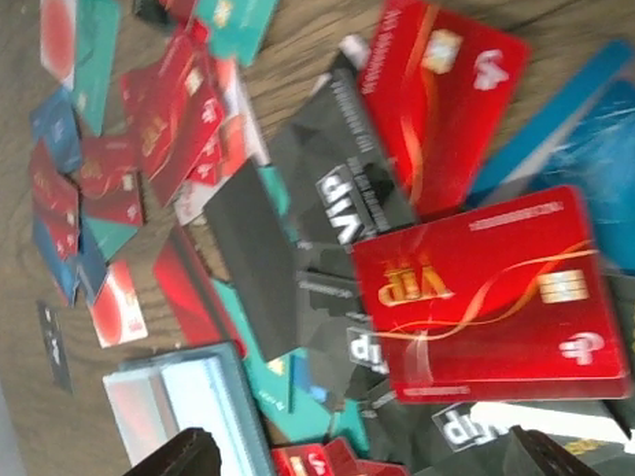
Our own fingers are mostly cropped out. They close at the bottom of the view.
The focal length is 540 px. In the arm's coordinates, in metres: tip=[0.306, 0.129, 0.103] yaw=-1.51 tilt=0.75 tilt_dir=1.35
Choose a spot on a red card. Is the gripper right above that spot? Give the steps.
Red card: at (440, 76)
Spot straight below the gripper: (550, 336)
Offset right in the picture ≈ -0.042 m
Offset up in the picture ≈ 0.074 m
Picture right, in the arm's axes = (cos(yaw), sin(yaw)) = (cos(-1.51), sin(-1.51)) = (0.061, -0.998)
Picture up, in the arm's axes = (-sin(yaw), cos(yaw)) = (0.998, 0.061)
Move = offset right · picture right + offset up · picture up = -0.042 · (0.061, -0.998) + 0.074 · (0.998, 0.061) = (0.071, 0.046) m
Goal = tip + move = (0.306, 0.129) + (0.071, 0.046) = (0.377, 0.175) m
Length of the move = √(0.071² + 0.046²) = 0.085 m
Lined up (within 0.02 m)? 0.085 ≥ 0.02, so no
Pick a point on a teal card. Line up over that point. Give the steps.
Teal card: at (99, 14)
Spot straight below the gripper: (550, 336)
Offset right in the picture ≈ -0.278 m
Offset up in the picture ≈ 0.123 m
Picture right, in the arm's axes = (cos(yaw), sin(yaw)) = (cos(-1.51), sin(-1.51)) = (0.061, -0.998)
Picture up, in the arm's axes = (-sin(yaw), cos(yaw)) = (0.998, 0.061)
Move = offset right · picture right + offset up · picture up = -0.278 · (0.061, -0.998) + 0.123 · (0.998, 0.061) = (0.106, 0.285) m
Goal = tip + move = (0.306, 0.129) + (0.106, 0.285) = (0.412, 0.414) m
Length of the move = √(0.106² + 0.285²) = 0.304 m
Lined up before moving (within 0.02 m)? 0.304 ≥ 0.02, so no
